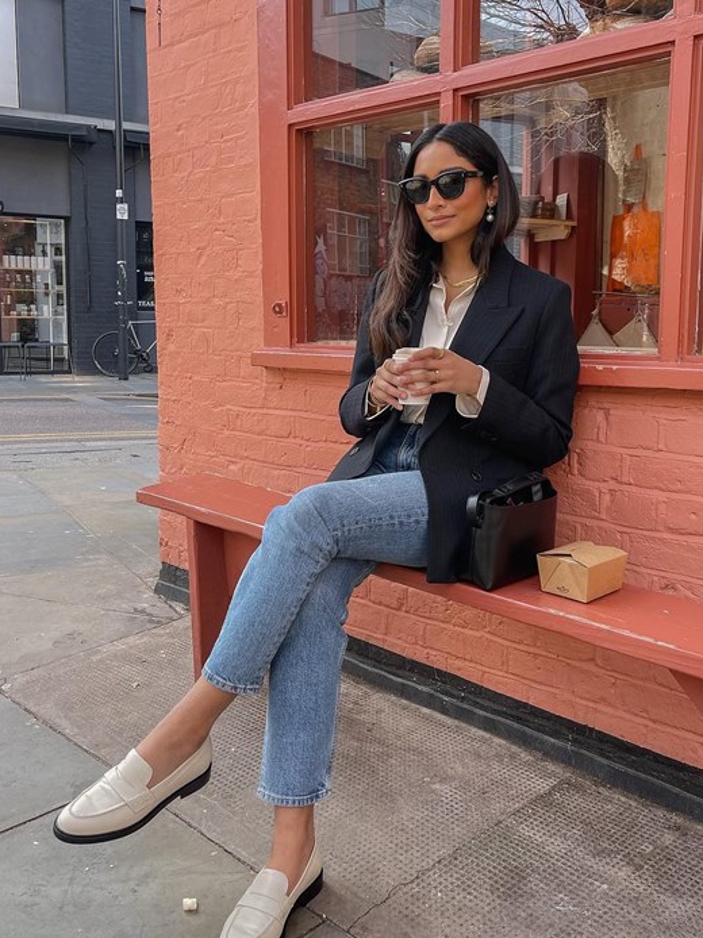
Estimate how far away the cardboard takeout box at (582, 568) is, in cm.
223.6
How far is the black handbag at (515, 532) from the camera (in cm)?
228.3
